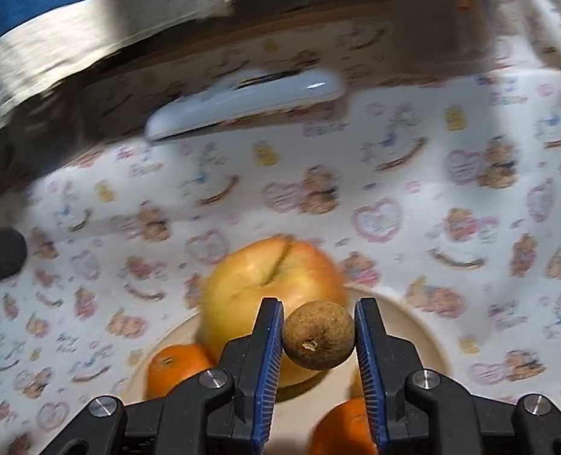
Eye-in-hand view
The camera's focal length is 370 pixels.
- Seen from the camera, which is farther off, the small round fruit at x=319, y=335 or the teddy-bear print cloth at x=499, y=180?
- the teddy-bear print cloth
- is the pale plate at x=415, y=325 closer than 37 cm to the camera
Return a boolean.
- true
- Depth-wise, how much farther is point x=180, y=56 than point x=379, y=371? (Unit: cm)
- 26.3 cm
- Is point x=284, y=364 farther from the camera than point x=540, y=45, or is it the other way around?
- point x=540, y=45
- What's the depth of point x=311, y=252 in this frame? (Unit: cm)
- 20.6 cm
- what is distance between the teddy-bear print cloth at x=499, y=180 and the pale plate at x=415, y=325
(Unit: cm)
- 11.8 cm
- depth from camera for point x=100, y=146
(Unit: cm)
- 29.4 cm
- Point x=170, y=287 — depth? (Unit: cm)
- 30.9 cm
